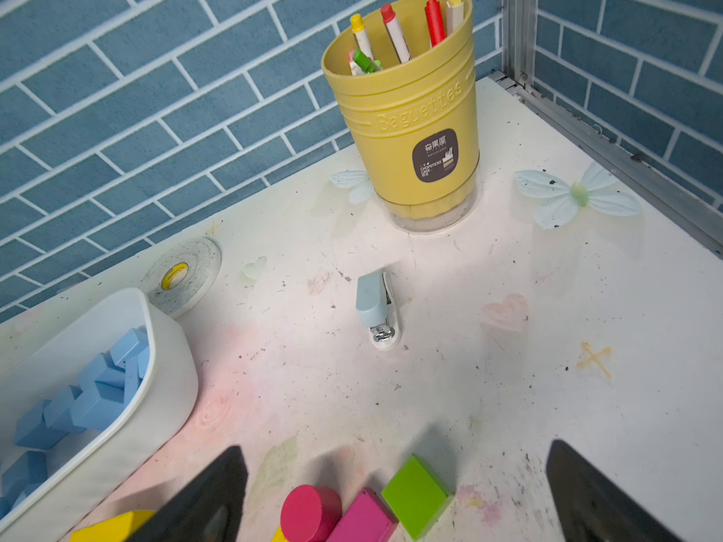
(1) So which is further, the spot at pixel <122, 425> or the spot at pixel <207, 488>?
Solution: The spot at pixel <122, 425>.
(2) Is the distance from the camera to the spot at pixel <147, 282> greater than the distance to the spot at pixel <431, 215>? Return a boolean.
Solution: True
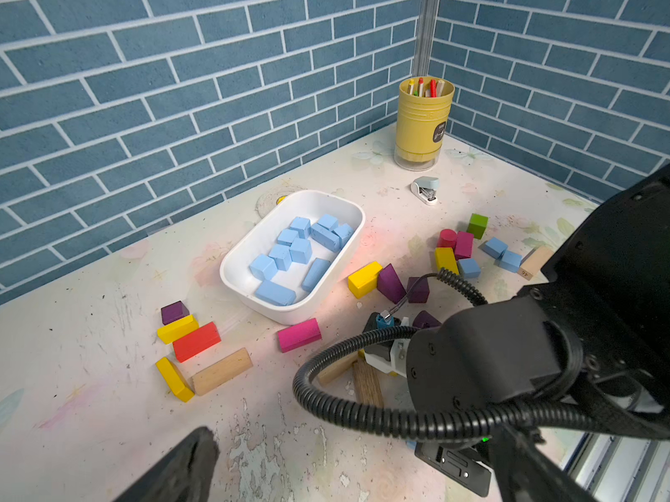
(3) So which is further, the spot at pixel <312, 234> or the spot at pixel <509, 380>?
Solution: The spot at pixel <312, 234>.
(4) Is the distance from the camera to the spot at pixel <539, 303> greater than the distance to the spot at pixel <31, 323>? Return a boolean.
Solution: False
